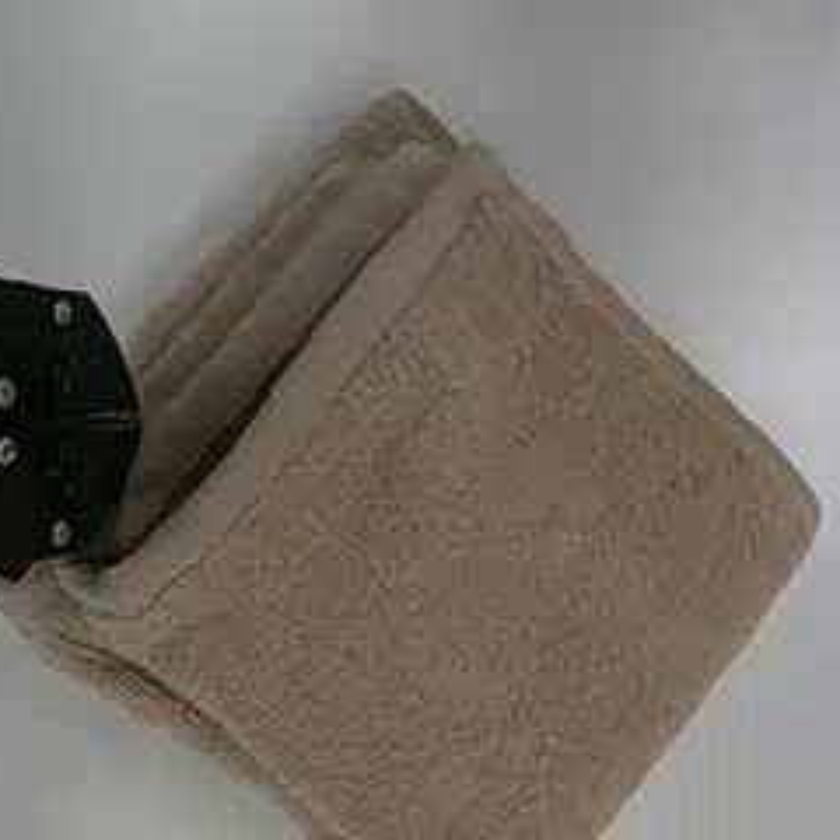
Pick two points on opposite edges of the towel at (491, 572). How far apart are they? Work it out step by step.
Actual size ≈ 22.7 cm
Opposite edges: (152, 317), (686, 718)
Size in pixels = √((686 − 152)² + (718 − 317)²) = 668 px
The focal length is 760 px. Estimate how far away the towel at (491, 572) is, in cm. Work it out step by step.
Distance from the camera = focal length × actual size ÷ size in pixels = 760 × 22.7 ÷ 668 = 25.8 cm
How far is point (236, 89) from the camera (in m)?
0.249
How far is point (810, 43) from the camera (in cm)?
31.3
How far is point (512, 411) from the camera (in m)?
0.245
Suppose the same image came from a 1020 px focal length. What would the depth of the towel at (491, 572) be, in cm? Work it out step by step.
Distance from the camera = focal length × actual size ÷ size in pixels = 1020 × 22.7 ÷ 668 = 34.7 cm
